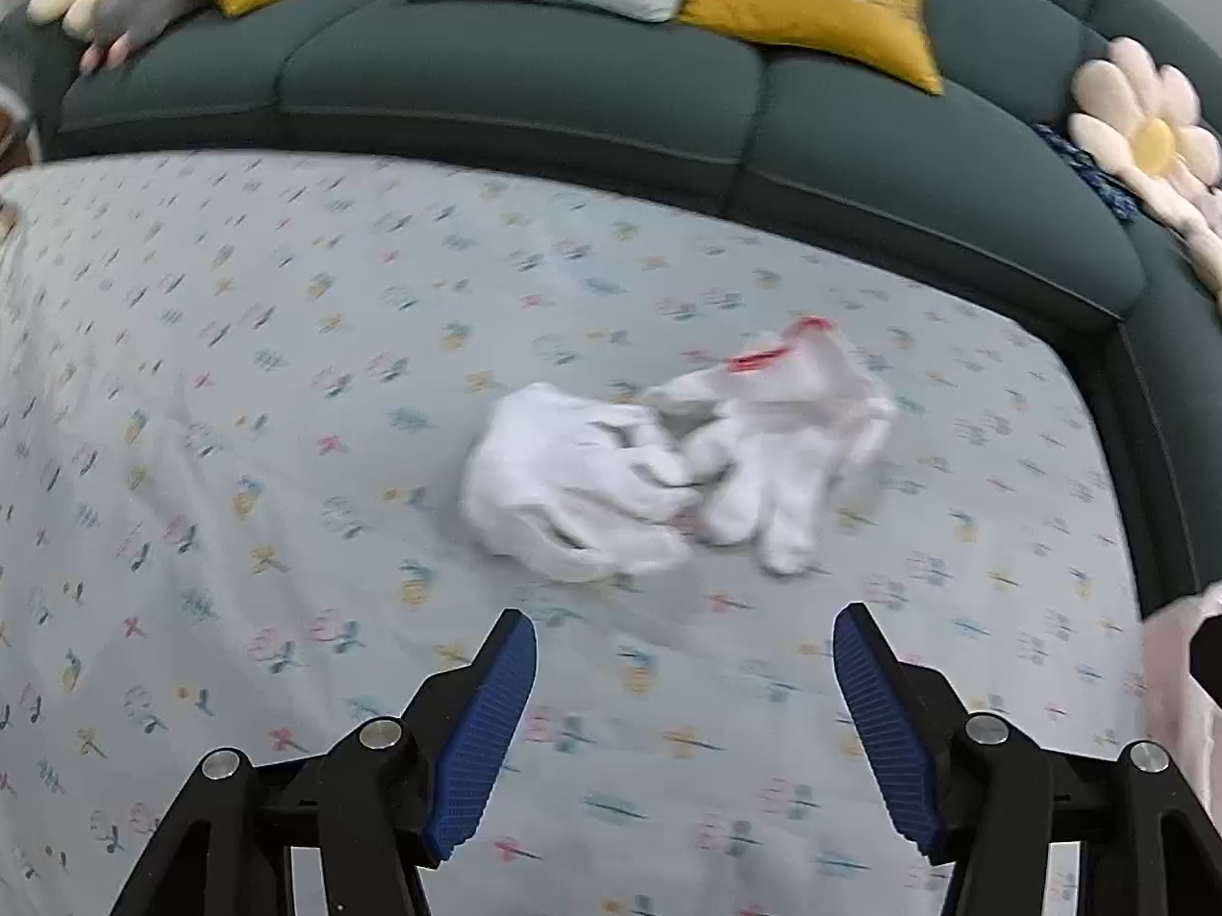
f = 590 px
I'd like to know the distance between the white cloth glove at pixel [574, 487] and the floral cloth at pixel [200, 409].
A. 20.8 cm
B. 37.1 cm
A. 20.8 cm

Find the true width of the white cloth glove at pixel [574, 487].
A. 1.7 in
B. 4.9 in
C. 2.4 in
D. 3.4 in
D. 3.4 in

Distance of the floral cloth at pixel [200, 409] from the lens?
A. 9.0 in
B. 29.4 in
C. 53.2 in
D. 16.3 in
A. 9.0 in

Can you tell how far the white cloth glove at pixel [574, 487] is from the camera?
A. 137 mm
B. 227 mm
B. 227 mm

